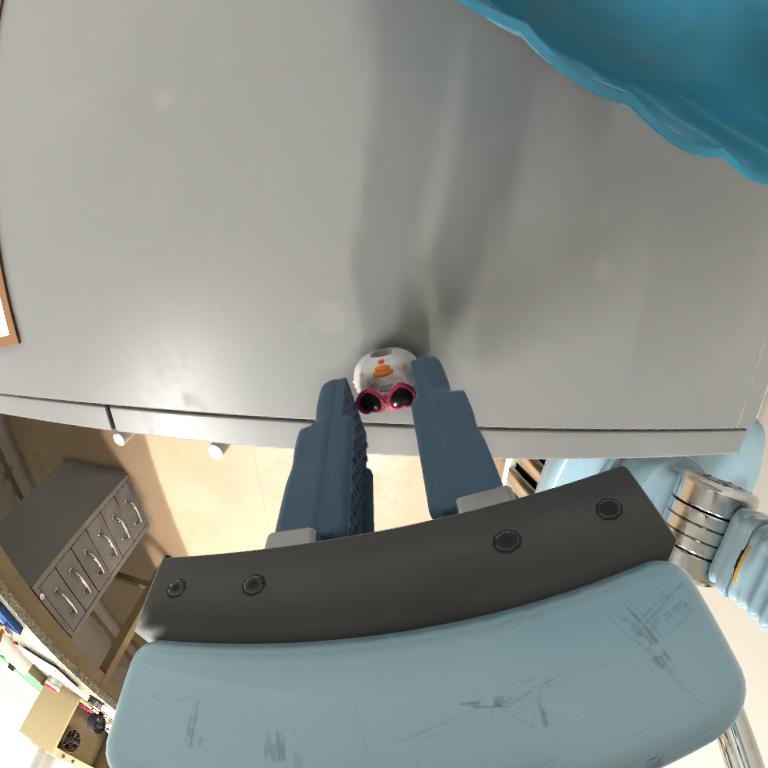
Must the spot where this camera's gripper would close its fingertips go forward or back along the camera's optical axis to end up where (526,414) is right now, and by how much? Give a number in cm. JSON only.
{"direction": "forward", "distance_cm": 2.7}

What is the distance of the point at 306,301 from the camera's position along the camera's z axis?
167 millimetres

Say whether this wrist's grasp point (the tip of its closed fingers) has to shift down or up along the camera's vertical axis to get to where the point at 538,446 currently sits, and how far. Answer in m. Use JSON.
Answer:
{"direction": "down", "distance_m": 0.026}

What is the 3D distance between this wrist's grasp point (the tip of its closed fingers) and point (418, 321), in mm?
37

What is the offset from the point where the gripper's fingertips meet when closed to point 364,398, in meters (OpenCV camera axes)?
(-0.009, -0.001, -0.005)

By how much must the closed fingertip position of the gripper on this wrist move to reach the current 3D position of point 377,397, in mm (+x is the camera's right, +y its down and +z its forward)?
(-4, -1, -6)

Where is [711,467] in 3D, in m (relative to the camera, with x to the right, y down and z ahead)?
(0.547, 0.139, 0.500)

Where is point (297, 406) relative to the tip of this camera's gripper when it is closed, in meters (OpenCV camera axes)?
(-0.043, 0.005, 0.035)

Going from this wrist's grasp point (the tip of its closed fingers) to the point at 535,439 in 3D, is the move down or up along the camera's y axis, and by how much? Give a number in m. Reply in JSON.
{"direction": "down", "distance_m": 0.022}

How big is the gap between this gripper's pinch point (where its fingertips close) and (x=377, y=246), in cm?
6.2

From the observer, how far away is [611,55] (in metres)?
0.106

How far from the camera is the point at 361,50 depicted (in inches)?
4.74

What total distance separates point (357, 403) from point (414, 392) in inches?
0.86

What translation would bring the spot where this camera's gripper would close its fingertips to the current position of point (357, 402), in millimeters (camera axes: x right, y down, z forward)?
(-11, 1, -4)

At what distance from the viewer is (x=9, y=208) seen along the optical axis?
0.493 ft

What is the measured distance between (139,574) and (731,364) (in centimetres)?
224.4

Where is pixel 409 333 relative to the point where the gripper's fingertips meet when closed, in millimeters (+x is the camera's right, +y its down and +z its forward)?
(10, -27, 16)

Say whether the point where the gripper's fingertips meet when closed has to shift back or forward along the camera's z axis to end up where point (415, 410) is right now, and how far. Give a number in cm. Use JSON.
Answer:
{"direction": "back", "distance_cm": 3.7}

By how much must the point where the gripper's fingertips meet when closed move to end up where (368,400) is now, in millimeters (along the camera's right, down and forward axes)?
(-7, 0, -5)
